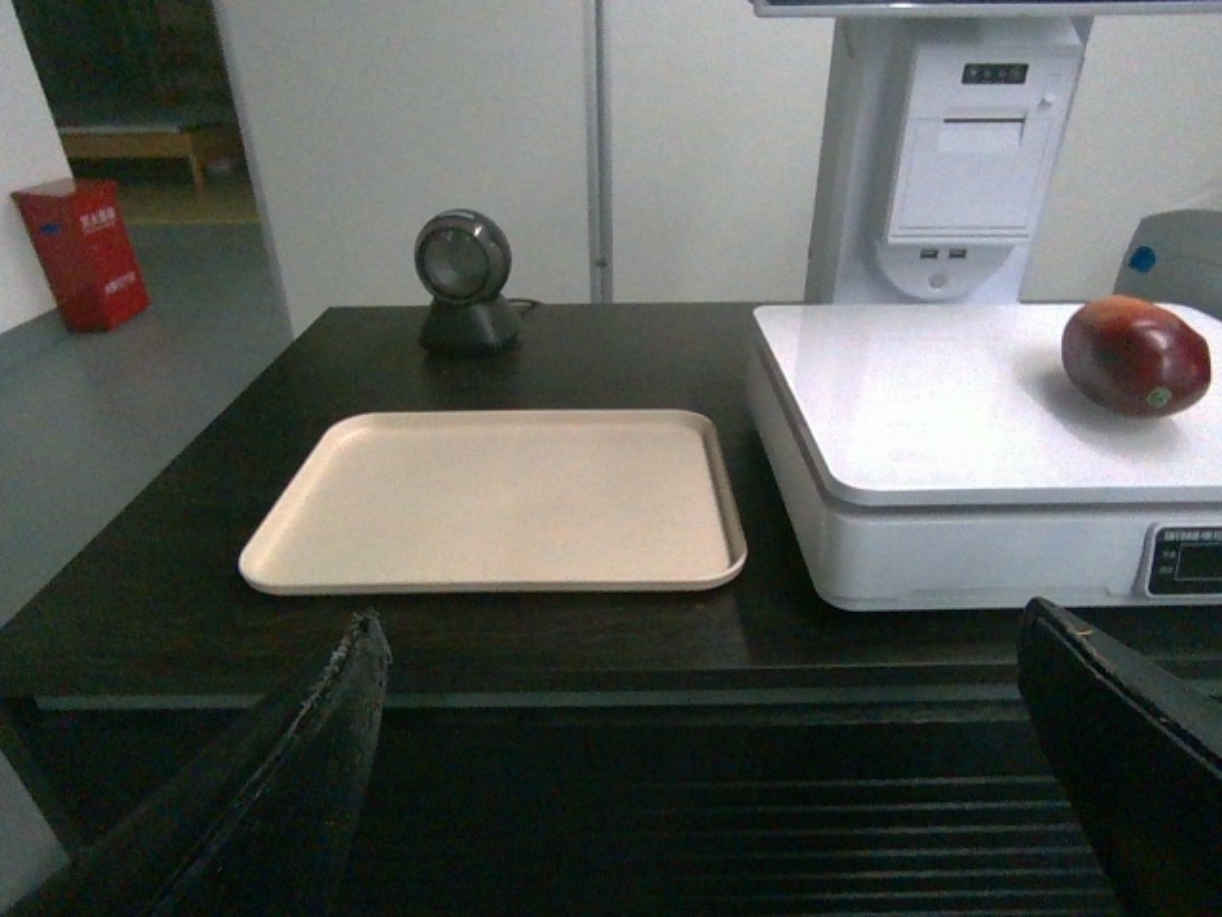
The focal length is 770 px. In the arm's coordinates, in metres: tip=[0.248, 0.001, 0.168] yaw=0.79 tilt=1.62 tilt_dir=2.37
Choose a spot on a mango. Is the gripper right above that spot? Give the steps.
Mango: pixel (1137, 356)
Going straight down, the gripper lands: below the image
Offset right in the image ≈ 0.260 m
Offset up in the image ≈ 0.306 m
Image right, in the arm's axes = (cos(yaw), sin(yaw)) = (cos(0.79), sin(0.79)) = (0.704, 0.710)
Image up, in the arm's axes = (-sin(yaw), cos(yaw)) = (-0.710, 0.704)
Move = offset right × image right + offset up × image up = 0.260 × (0.704, 0.710) + 0.306 × (-0.710, 0.704) = (-0.034, 0.400) m
New position = tip + move = (0.248, 0.001) + (-0.034, 0.400) = (0.214, 0.401) m
Length of the move = √((-0.034)² + 0.400²) = 0.401 m
Lined up (within 0.02 m)? 0.401 ≥ 0.02, so no
